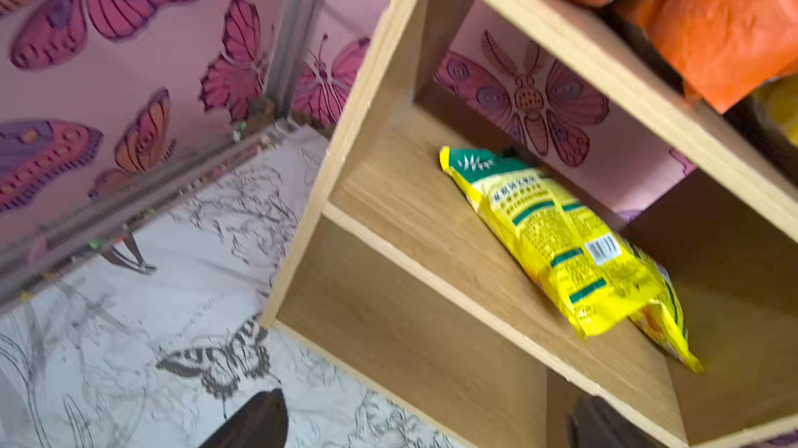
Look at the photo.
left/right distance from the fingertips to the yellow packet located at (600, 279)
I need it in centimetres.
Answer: 12.2 to the right
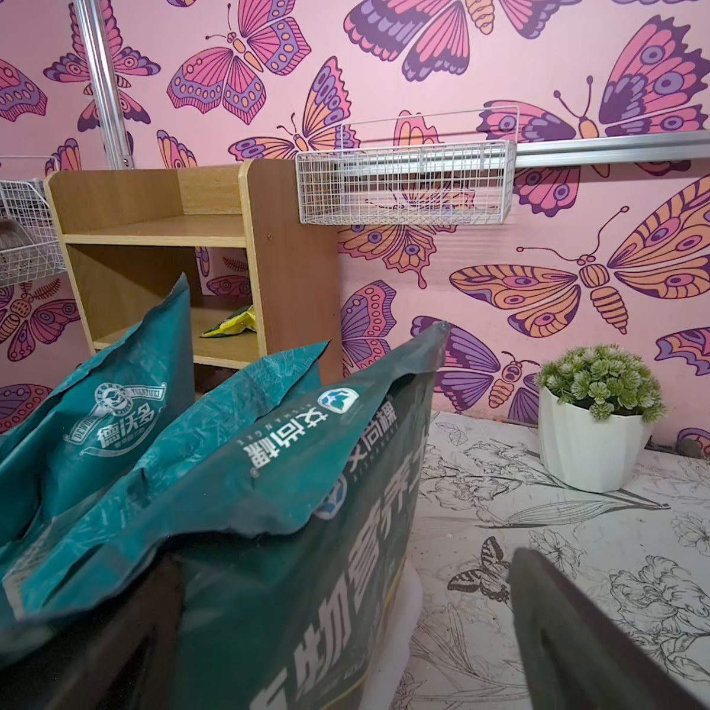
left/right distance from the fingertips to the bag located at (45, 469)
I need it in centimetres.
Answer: 19.1 to the left
